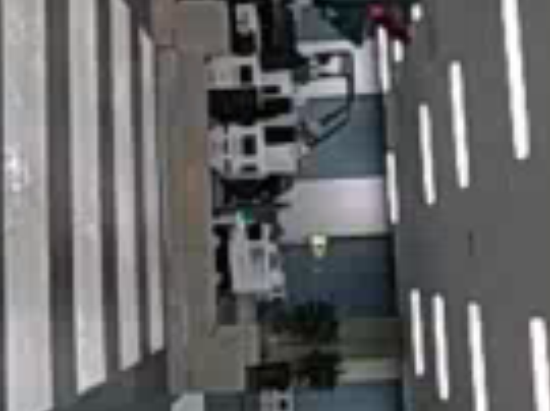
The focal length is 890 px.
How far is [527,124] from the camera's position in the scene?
6.337 m

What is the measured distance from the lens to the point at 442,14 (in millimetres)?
9310

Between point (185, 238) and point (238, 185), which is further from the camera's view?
point (238, 185)

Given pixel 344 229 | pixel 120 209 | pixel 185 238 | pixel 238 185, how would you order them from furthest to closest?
pixel 344 229 > pixel 238 185 > pixel 185 238 > pixel 120 209

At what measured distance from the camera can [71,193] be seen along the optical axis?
13.105 feet

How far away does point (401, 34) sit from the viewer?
6602mm

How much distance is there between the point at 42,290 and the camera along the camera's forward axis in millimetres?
3512

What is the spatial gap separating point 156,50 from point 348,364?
7.689 metres

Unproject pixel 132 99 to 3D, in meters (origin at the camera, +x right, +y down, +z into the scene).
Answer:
(-0.904, -0.670, 5.504)

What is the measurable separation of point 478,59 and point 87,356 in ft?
16.196

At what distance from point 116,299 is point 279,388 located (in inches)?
347.73

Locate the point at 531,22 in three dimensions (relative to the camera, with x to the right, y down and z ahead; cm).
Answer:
(174.5, -126.3, 611.5)

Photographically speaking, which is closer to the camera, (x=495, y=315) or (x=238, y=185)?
(x=495, y=315)

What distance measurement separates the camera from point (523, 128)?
640.3 centimetres

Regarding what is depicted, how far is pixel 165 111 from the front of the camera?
269.80 inches

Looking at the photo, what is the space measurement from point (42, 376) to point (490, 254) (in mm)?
5154

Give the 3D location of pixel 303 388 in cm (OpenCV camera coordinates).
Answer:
(39.1, 269.2, 1330.3)

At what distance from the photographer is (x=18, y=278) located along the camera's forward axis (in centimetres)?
321.1

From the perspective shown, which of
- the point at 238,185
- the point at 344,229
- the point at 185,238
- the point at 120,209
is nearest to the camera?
the point at 120,209

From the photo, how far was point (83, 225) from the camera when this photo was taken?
4.200m

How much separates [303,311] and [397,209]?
2044mm

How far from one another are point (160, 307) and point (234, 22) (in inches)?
149.43
